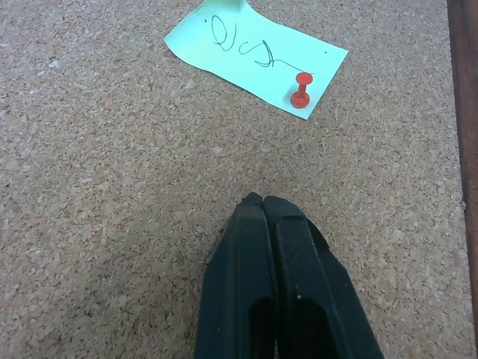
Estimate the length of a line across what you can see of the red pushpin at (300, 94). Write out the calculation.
Actual size ~ 1.5 cm
Edges: (299, 108), (304, 71)
Apparent size = sqrt((304 - 299)**2 + (108 - 71)**2) = 37 px
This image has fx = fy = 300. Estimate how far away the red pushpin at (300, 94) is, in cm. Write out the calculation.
Distance = focal length * actual size / apparent size = 300 * 1.5 / 37 = 12.2 cm
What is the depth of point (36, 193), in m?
0.103
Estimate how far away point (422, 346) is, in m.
0.089
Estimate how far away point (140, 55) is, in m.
0.136
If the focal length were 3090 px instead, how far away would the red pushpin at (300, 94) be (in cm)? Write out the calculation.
Distance = focal length * actual size / apparent size = 3090 * 1.5 / 37 = 125.3 cm
